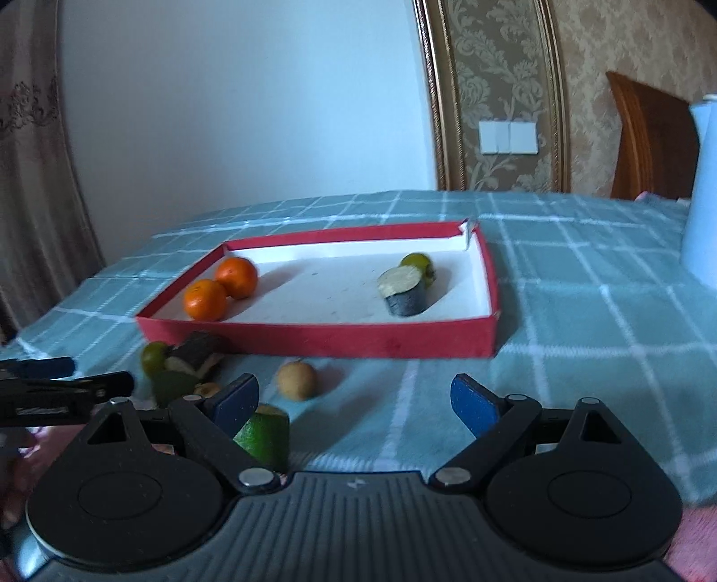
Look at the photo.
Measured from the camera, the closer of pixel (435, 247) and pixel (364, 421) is pixel (364, 421).
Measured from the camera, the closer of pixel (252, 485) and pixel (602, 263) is pixel (252, 485).
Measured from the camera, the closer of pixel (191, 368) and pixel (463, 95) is pixel (191, 368).
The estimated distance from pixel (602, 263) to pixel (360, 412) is 31.9 cm.
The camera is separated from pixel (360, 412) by 19.3 cm.
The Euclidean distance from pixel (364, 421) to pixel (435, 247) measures 23.5 cm.
